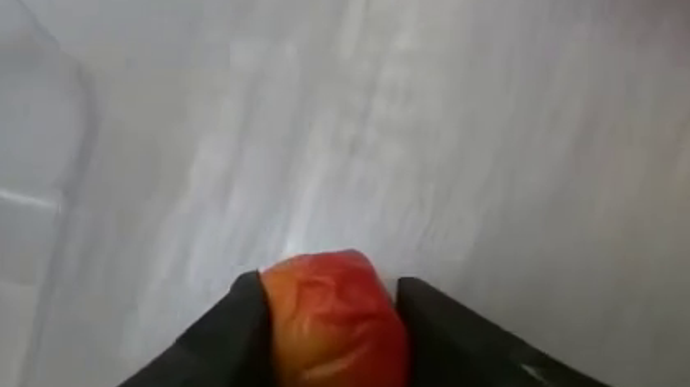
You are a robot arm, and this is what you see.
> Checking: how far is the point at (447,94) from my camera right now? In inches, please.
5.8
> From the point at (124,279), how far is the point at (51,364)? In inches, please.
1.2
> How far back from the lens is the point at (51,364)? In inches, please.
5.4
